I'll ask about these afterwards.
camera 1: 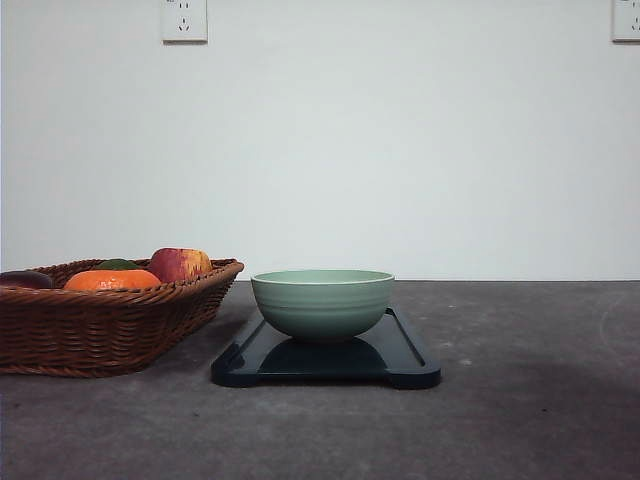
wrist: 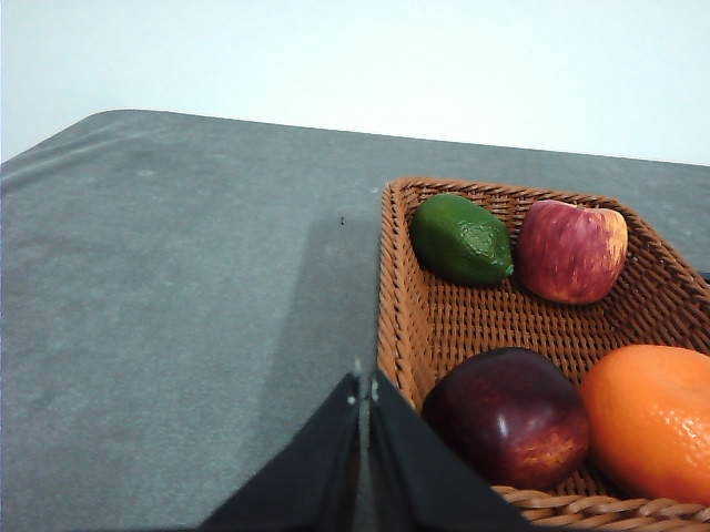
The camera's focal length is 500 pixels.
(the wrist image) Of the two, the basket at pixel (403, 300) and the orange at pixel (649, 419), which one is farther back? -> the basket
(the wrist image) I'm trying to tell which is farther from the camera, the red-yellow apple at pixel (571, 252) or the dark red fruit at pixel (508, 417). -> the red-yellow apple
